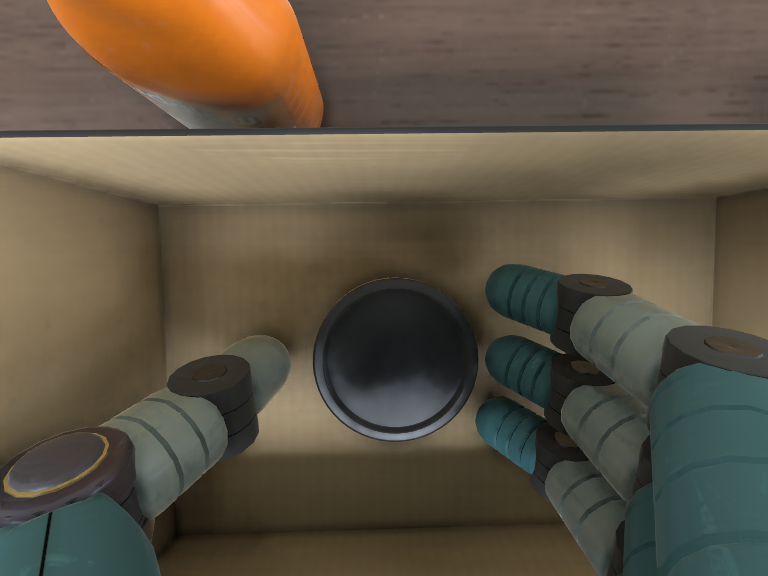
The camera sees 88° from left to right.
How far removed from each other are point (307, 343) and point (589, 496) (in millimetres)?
147

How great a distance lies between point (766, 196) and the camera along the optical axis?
0.193m

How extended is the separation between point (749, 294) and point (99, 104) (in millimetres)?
353

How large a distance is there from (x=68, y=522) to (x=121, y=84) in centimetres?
21.4

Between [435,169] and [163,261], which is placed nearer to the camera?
[435,169]

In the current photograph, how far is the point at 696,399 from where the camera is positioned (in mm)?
85

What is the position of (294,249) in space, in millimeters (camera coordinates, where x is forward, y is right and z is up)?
(218, -49, 21)

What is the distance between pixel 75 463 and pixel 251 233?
0.438ft

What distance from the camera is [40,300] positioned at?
0.453ft

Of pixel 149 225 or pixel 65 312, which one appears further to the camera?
pixel 149 225

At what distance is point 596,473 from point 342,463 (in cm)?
13.0

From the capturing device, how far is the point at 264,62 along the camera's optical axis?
0.130 m

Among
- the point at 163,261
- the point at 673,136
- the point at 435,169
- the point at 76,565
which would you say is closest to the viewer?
the point at 76,565

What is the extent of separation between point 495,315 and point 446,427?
0.226 ft

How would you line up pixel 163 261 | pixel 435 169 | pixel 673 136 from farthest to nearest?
pixel 163 261 > pixel 435 169 > pixel 673 136

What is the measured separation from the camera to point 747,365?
94mm

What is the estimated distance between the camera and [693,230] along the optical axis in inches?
8.75

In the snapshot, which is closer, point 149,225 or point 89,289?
point 89,289

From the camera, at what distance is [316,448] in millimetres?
225

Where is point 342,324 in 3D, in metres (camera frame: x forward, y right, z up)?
(0.192, -0.020, -0.018)

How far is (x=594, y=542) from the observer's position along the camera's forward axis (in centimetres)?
14.1

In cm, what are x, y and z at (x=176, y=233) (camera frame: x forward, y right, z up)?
(21.6, -11.2, 2.9)

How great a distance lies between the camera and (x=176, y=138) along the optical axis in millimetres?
105
